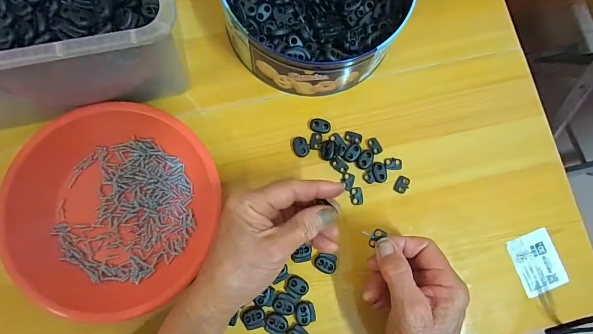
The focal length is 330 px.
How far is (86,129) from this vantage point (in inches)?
12.92

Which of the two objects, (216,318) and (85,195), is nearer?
(216,318)

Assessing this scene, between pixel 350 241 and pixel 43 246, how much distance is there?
0.29 meters

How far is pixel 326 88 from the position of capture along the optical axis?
33.7 centimetres

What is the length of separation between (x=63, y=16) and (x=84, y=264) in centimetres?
22.8

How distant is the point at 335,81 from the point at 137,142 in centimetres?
20.9

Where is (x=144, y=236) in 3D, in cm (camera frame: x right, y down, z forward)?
(-14.8, 6.8, 32.0)

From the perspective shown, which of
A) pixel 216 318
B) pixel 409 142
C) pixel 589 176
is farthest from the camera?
pixel 589 176

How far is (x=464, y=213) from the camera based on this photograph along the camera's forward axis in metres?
0.36

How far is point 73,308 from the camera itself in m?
0.29

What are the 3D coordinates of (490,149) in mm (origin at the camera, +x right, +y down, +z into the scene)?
(215, -19, 364)

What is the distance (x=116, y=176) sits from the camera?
324 millimetres

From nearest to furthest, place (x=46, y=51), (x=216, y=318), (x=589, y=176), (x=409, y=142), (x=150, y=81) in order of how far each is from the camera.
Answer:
(x=46, y=51) → (x=216, y=318) → (x=150, y=81) → (x=409, y=142) → (x=589, y=176)

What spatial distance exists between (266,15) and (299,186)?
181 mm

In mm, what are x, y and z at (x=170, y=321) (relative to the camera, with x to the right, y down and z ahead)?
(-98, 119, 254)

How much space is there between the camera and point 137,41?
0.682 feet

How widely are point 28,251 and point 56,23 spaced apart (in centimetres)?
20.6

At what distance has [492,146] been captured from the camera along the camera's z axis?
363 mm

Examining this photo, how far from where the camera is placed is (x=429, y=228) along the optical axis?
0.35 m

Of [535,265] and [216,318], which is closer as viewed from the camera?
[216,318]

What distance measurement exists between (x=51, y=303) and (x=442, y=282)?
33.6cm

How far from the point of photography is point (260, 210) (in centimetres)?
25.5

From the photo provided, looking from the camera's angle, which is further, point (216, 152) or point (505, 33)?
point (505, 33)
